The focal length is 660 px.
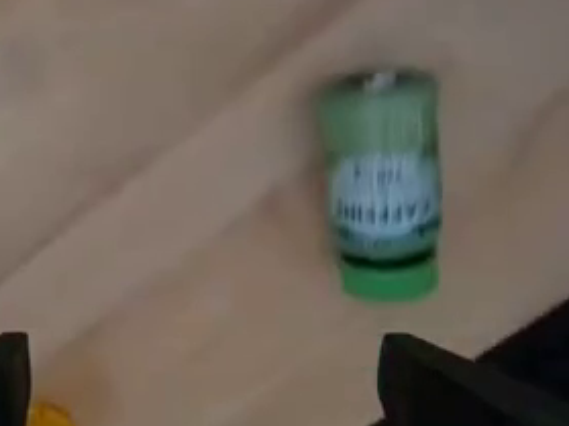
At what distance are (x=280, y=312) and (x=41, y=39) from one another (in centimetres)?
17.9

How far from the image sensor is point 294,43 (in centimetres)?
30.6

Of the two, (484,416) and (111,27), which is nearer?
(484,416)

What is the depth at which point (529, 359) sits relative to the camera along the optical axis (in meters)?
0.39

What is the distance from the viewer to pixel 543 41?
13.04 inches

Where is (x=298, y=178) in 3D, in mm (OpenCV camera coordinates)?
(5, -16, 327)

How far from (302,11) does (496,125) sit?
4.31 inches

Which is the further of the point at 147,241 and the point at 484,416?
the point at 147,241

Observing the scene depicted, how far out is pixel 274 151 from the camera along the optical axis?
1.051 ft

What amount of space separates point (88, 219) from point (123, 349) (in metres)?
0.07

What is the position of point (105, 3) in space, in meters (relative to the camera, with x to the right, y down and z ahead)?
(-0.078, -0.091, 0.282)

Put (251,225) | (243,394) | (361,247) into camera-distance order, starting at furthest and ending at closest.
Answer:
(243,394) > (251,225) > (361,247)

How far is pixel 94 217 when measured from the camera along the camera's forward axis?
31.1 cm

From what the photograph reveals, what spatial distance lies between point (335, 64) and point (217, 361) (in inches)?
6.38

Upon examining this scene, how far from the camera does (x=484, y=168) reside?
13.62 inches

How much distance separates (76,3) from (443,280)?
0.23 meters

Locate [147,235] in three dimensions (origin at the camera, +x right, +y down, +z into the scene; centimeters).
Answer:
(-6.7, 1.1, 32.0)

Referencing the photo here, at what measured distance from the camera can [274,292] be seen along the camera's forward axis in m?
0.34

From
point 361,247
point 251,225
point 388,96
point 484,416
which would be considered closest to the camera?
point 484,416

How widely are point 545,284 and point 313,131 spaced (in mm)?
154

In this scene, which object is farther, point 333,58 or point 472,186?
point 472,186

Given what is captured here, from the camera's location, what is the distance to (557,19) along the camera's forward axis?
329mm

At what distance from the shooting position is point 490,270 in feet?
1.20
